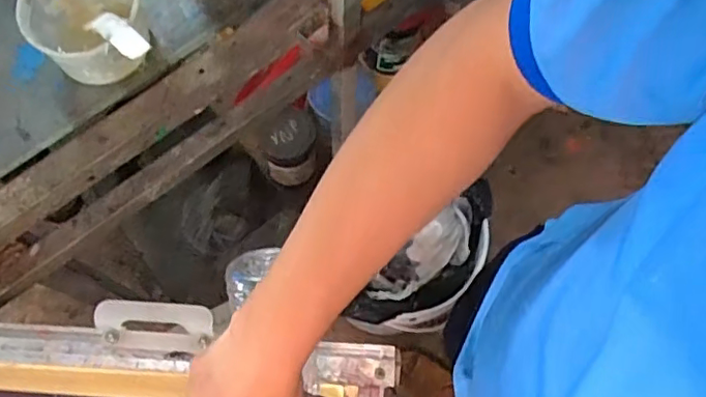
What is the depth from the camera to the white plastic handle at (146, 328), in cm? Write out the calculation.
Edge pixels: (93, 322), (213, 333)
Actual span across the line of sight ≈ 12.1 cm
Span in the image = √((213 − 93)² + (333 − 322)²) = 121 px
Focal length ≈ 600 px
Distance = focal length × actual span / span in the image = 600 × 12.1 / 121 = 60.0 cm
